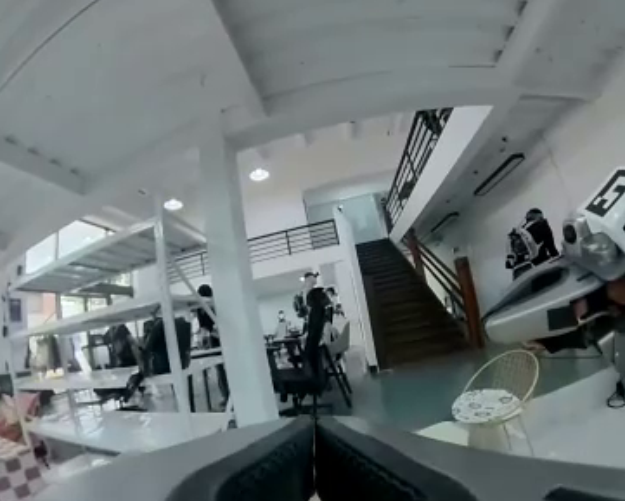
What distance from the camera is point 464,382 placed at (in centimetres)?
201.4

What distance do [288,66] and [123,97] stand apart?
3.924 feet

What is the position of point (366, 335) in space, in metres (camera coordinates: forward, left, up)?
(3.338, -0.727, -1.132)

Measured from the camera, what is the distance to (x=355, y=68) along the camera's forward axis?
1.83 m

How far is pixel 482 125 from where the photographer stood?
88.61 inches

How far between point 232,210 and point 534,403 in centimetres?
259.3

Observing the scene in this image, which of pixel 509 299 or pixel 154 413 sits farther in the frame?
pixel 154 413

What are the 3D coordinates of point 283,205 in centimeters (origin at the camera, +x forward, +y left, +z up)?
(765.9, 85.8, 133.0)

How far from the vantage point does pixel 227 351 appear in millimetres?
1568

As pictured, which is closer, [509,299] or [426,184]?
[509,299]

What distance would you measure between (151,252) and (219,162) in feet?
2.74

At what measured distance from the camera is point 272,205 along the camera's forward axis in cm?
768.8

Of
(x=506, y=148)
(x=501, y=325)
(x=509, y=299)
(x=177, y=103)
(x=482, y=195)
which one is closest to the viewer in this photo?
(x=501, y=325)

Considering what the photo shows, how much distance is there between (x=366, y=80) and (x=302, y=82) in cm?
49.4

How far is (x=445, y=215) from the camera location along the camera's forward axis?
5224mm

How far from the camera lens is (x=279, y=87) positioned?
189.7 centimetres

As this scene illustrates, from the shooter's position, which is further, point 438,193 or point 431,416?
point 438,193

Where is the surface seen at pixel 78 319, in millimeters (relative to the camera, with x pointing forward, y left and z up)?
(1297, 1497, -395)

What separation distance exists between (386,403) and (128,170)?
122.13 inches

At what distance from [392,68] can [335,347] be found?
2.43 metres

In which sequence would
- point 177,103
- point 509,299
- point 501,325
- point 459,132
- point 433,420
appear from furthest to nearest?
point 459,132, point 177,103, point 433,420, point 509,299, point 501,325

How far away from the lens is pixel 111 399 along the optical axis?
87.63 inches

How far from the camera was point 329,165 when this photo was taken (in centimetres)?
768.4
